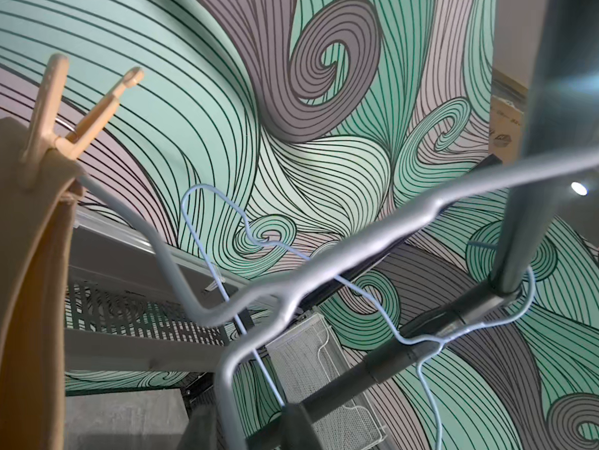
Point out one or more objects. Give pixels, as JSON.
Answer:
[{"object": "hanger", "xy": [372, 238]}]

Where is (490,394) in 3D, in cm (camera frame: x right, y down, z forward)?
(35.7, 30.4, 72.1)

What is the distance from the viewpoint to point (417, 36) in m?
0.46

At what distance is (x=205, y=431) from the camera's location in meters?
0.08

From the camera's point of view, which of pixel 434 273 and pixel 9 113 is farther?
pixel 434 273

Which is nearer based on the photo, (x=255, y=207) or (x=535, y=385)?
(x=255, y=207)

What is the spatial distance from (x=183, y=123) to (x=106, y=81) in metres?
0.09

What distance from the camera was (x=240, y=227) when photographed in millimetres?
552

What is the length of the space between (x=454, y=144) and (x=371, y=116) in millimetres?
273

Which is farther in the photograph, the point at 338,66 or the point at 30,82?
the point at 338,66

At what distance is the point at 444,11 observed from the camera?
459 millimetres

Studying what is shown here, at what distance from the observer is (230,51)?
33.6 cm

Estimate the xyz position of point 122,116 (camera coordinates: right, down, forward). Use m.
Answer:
(-0.181, -0.103, 0.321)

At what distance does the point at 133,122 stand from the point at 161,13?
4.11 inches

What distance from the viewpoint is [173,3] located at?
27.8cm

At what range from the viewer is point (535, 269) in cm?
75.6

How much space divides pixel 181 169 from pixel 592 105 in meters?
0.38

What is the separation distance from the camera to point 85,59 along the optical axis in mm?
269
